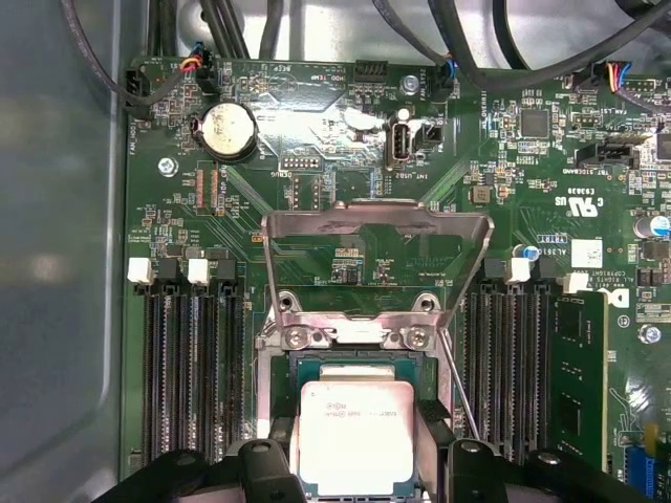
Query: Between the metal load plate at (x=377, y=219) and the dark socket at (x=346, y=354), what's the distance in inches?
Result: Somewhere around 2.2 inches.
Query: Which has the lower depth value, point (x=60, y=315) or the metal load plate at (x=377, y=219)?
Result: point (x=60, y=315)
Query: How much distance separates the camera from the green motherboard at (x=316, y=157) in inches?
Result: That's 6.6 inches.
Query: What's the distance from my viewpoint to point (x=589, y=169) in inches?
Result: That's 6.8 inches.
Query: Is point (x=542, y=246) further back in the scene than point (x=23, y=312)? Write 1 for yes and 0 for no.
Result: 1
